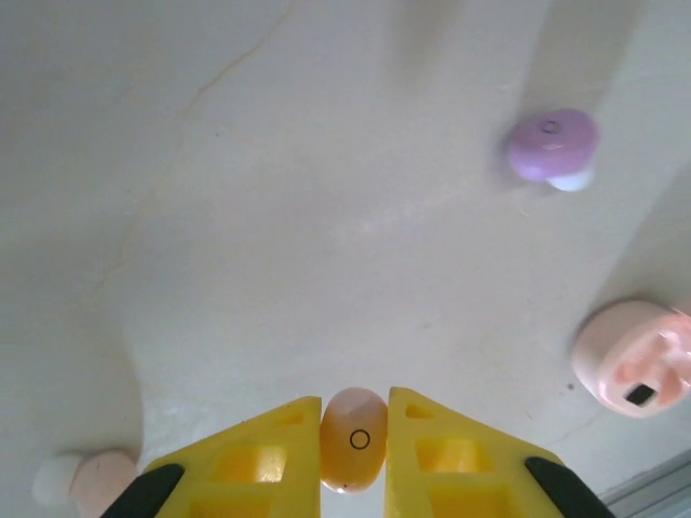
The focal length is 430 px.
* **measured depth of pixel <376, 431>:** 87 millimetres
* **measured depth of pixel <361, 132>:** 96 millimetres
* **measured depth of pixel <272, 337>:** 115 millimetres
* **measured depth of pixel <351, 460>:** 85 millimetres
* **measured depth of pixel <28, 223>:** 84 millimetres
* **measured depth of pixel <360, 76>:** 90 millimetres
